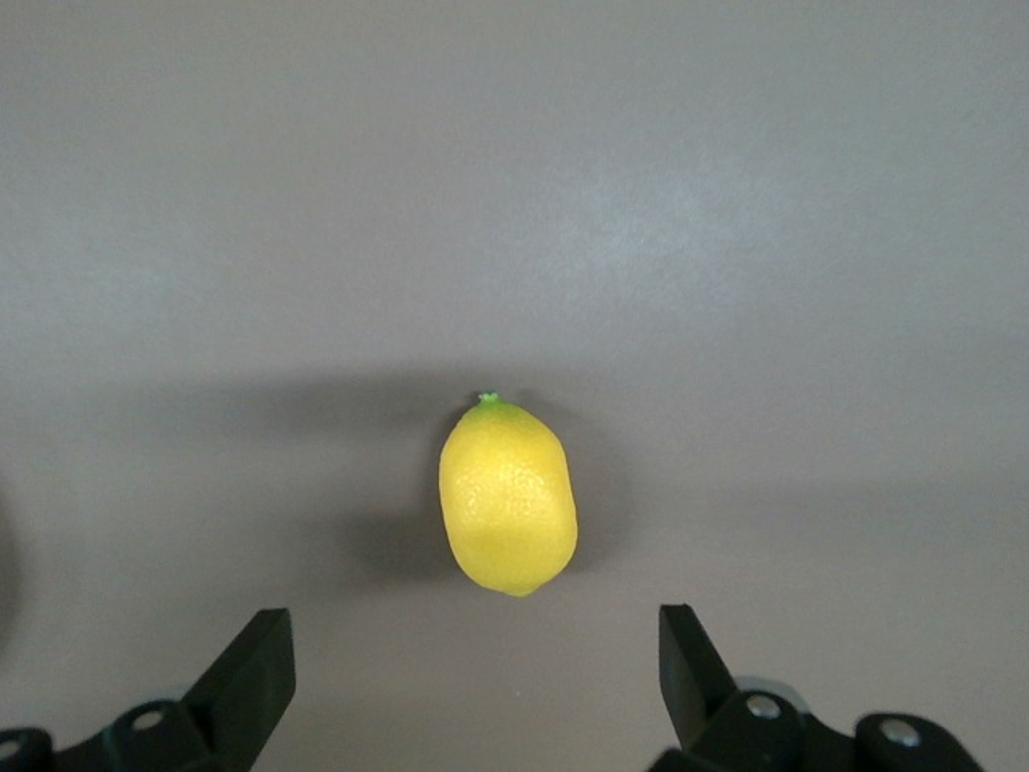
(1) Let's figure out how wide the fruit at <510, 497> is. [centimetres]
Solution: Around 6 centimetres, I'd say.
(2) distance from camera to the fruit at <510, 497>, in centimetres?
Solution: Somewhere near 25 centimetres.
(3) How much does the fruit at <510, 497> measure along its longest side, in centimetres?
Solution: It measures roughly 9 centimetres.
